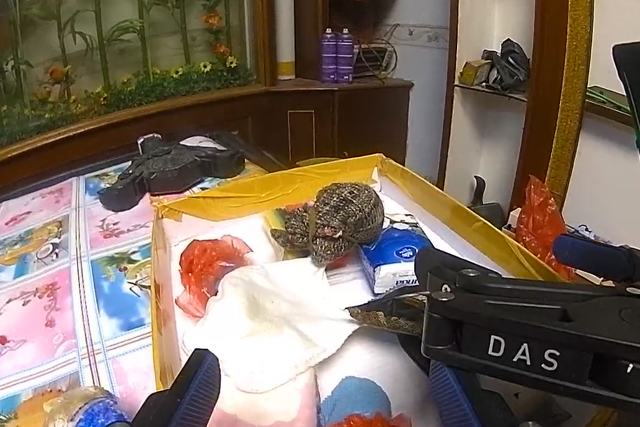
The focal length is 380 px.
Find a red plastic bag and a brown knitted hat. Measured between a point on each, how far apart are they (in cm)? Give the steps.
Red plastic bag: pixel (207, 262), depth ≈ 25.4 cm
Brown knitted hat: pixel (337, 218), depth ≈ 24.6 cm
Offset in the image plane ≈ 9.2 cm
Depth offset = 25.4 - 24.6 = 0.8 cm
Distance = √(offset in the image plane² + depth offset²) = √(9.2² + 0.8²) = 9.2 cm
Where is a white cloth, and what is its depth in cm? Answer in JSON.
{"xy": [276, 313], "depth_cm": 21.1}
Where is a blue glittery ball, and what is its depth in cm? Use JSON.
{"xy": [90, 412], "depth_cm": 14.8}
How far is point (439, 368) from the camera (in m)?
0.107
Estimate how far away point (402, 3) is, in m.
1.361
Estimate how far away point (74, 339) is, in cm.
23.2
